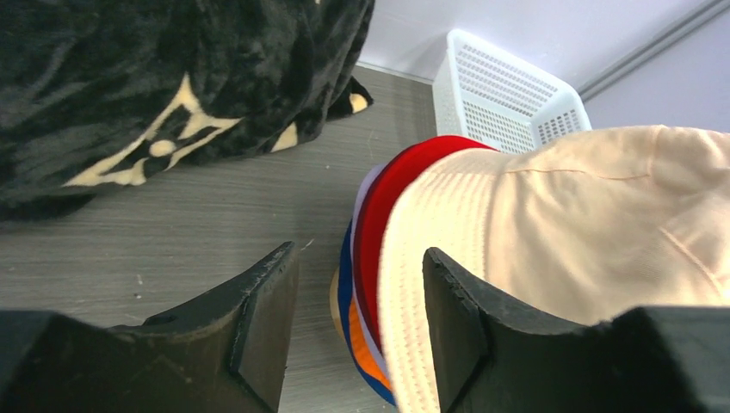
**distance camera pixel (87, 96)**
23.5 cm

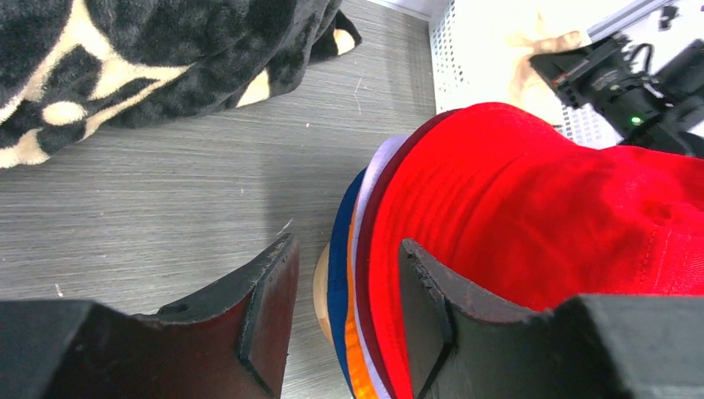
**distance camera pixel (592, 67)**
47.8 cm

